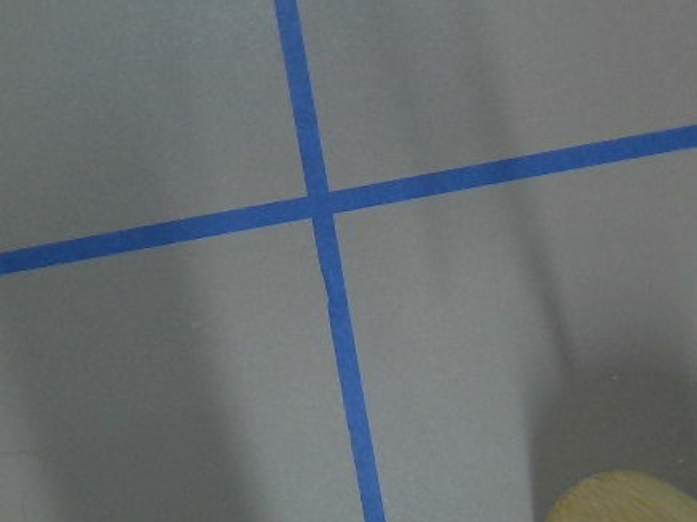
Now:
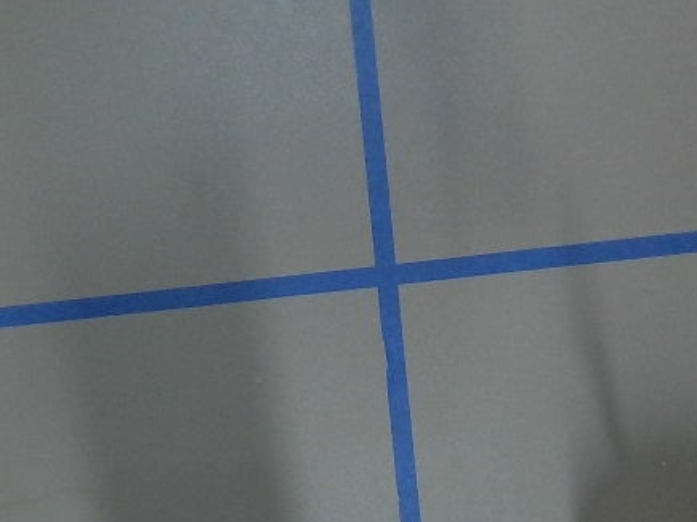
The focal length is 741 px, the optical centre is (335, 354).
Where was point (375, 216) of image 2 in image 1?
[303, 143]
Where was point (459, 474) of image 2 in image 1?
[409, 405]
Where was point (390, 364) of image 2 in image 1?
[330, 297]
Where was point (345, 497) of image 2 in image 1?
[295, 437]
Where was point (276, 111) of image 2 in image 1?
[189, 36]
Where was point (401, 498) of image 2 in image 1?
[352, 434]
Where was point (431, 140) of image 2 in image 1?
[356, 56]
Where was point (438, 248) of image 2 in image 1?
[371, 173]
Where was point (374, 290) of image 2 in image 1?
[308, 221]
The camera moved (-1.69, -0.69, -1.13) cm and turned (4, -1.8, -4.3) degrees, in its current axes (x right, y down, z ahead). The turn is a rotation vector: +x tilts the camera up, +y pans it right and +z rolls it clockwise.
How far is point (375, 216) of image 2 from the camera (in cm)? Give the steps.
Same point in image 1: (303, 143)
Lens distortion: small
With the camera's turn undone = (303, 143) rotated by (-4, 1.8, 4.3) degrees = (340, 197)
Shift in x = 340 − 375 = -35 px
Pixels from centre = 340 − 335 = 5 px
Depth = (focal length × move right − pixels from centre × move ahead) / shift = (741 × (-1.69) − 5 × (-1.13)) / (-35) = (-1252.29 − (-5.65)) / (-35) = -1246.64 / (-35) = 35.6 cm
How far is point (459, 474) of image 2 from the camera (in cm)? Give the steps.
Same point in image 1: (409, 405)
Lens distortion: small
With the camera's turn undone = (409, 405) rotated by (-4, 1.8, 4.3) degrees = (427, 464)
Shift in x = 427 − 459 = -32 px
Pixels from centre = 427 − 335 = 92 px
Depth = (focal length × move right − pixels from centre × move ahead) / shift = (741 × (-1.69) − 92 × (-1.13)) / (-32) = (-1252.29 − (-103.96)) / (-32) = -1148.33 / (-32) = 35.9 cm
